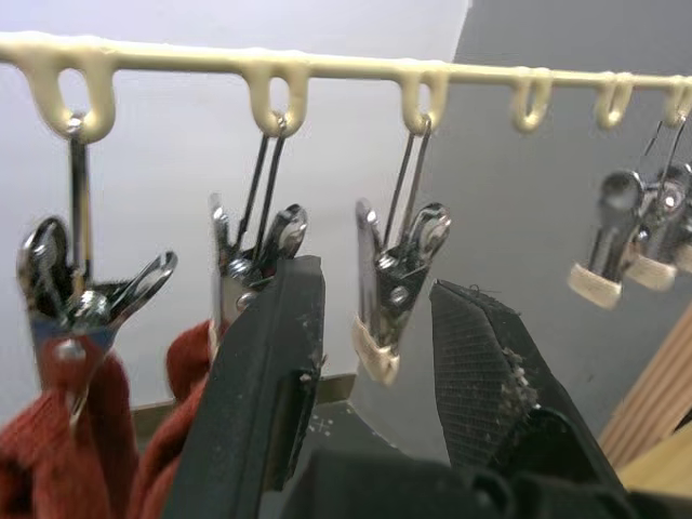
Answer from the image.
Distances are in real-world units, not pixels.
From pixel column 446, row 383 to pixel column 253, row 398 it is 4.4 cm.
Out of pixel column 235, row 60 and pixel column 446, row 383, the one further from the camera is pixel column 235, row 60.
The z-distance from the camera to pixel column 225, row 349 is 7.2 cm.
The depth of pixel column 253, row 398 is 6.0 cm.
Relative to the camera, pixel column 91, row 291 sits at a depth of 13.0 cm.
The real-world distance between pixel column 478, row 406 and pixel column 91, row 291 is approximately 11.8 cm.
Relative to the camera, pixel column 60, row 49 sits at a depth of 9.2 cm.
